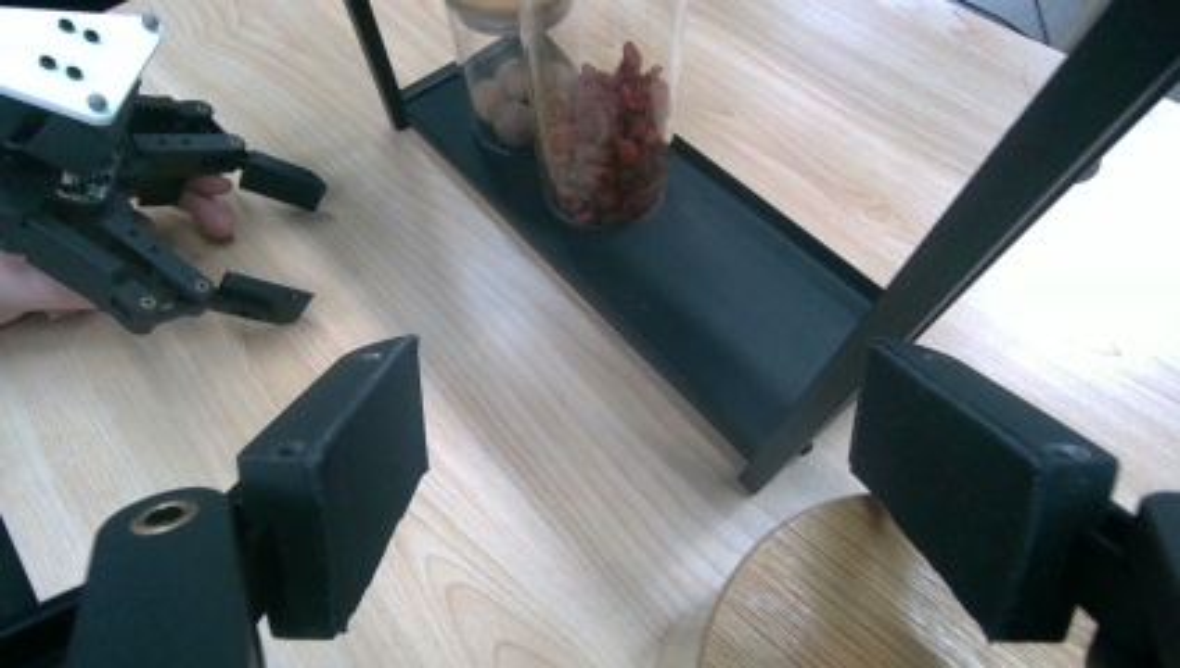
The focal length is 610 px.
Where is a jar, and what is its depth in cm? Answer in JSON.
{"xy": [599, 54], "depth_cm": 21.9}
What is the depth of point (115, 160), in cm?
25.8
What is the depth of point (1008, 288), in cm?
29.7
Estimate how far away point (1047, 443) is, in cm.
6.3
